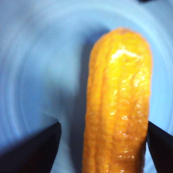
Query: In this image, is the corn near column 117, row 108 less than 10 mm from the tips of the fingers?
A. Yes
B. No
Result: B
